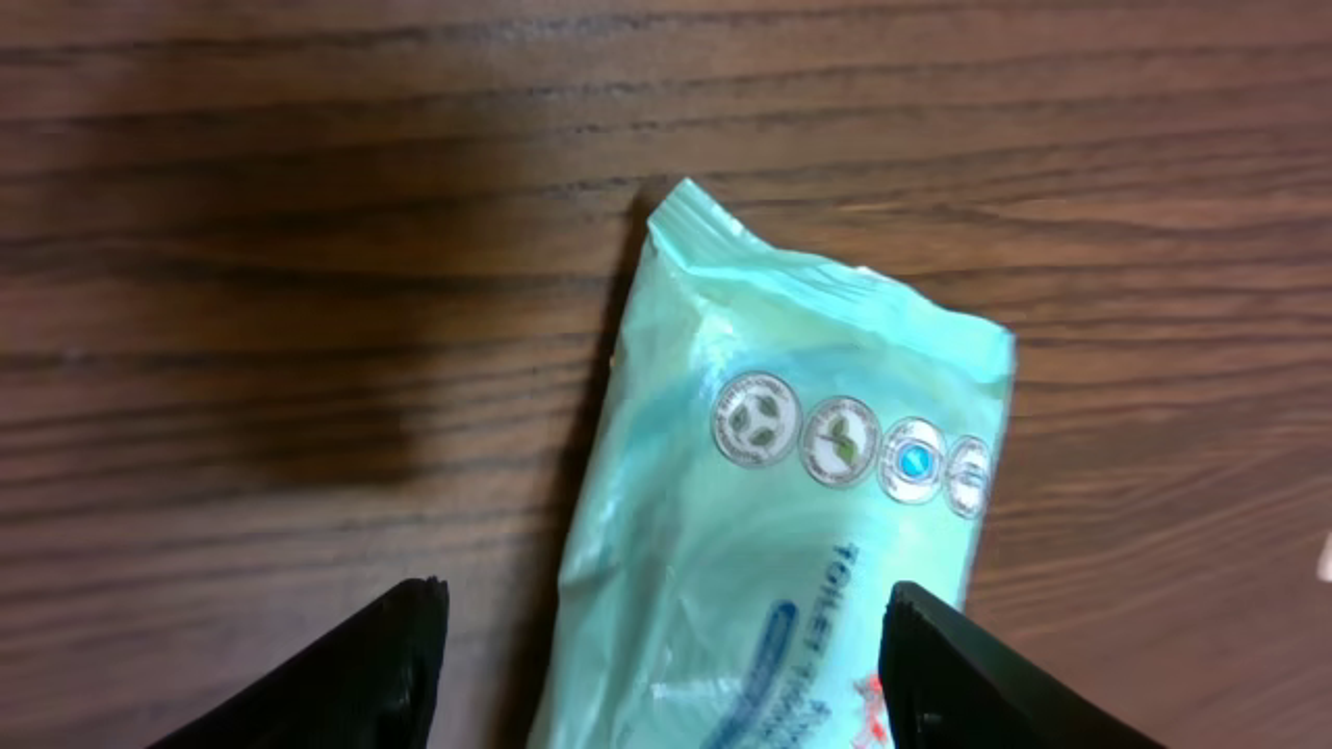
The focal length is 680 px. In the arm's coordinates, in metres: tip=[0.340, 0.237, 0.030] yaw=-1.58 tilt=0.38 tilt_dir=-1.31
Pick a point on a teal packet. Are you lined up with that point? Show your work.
Teal packet: at (806, 408)
Going straight down, the gripper lands at: (618, 547)
Error right in the picture ≈ 0.032 m
Error up in the picture ≈ 0.021 m
Picture right, in the arm's axes = (cos(yaw), sin(yaw)) = (cos(-1.58), sin(-1.58)) = (-0.009, -1.000)
Picture up, in the arm's axes = (-sin(yaw), cos(yaw)) = (1.000, -0.009)
Move = error right · picture right + error up · picture up = 0.032 · (-0.009, -1.000) + 0.021 · (1.000, -0.009) = (0.021, -0.032) m
New position = tip + move = (0.340, 0.237) + (0.021, -0.032) = (0.361, 0.205) m
Distance to move = √(0.021² + (-0.032)²) = 0.038 m
Lined up (within 0.02 m)? 0.038 ≥ 0.02, so no
